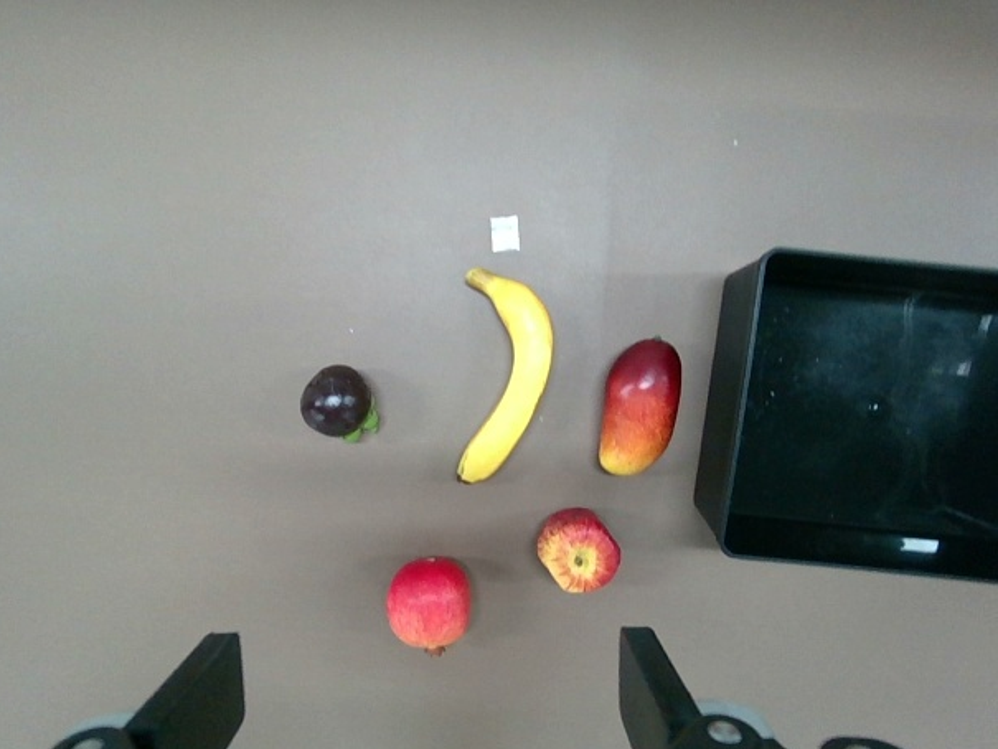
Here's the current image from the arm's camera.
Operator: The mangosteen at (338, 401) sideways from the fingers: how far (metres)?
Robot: Left by 0.104 m.
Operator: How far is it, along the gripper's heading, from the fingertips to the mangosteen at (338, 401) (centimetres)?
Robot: About 37.3 cm.
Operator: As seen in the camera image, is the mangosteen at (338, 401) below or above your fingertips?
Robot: Above.
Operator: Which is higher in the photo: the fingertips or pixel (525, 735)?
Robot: The fingertips.
